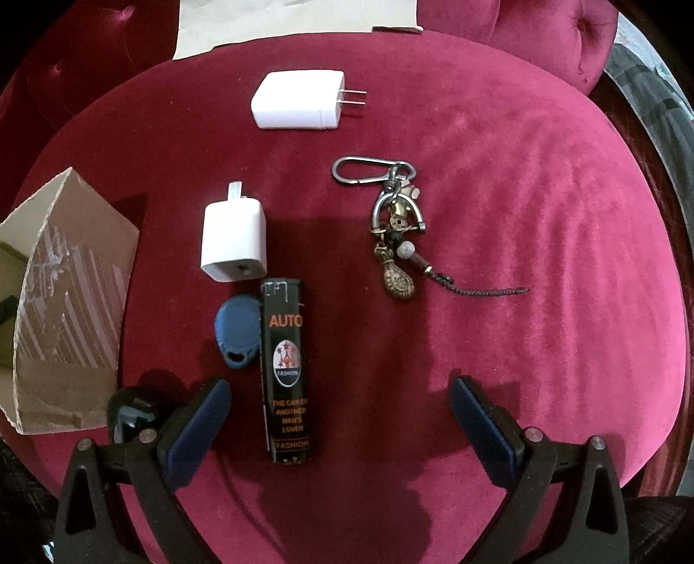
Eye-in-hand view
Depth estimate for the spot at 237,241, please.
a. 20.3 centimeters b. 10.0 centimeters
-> b. 10.0 centimeters
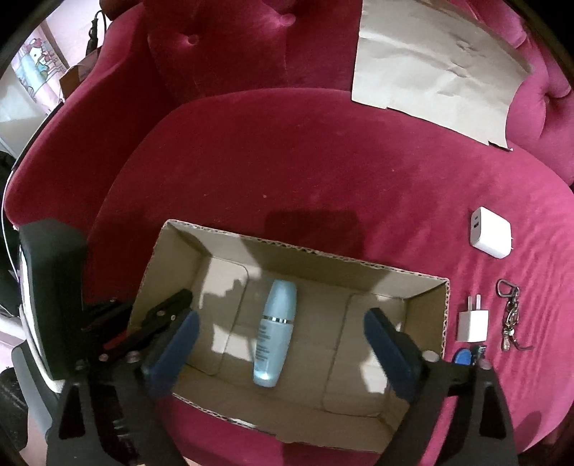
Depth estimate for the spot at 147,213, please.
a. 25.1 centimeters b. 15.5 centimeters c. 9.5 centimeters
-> a. 25.1 centimeters
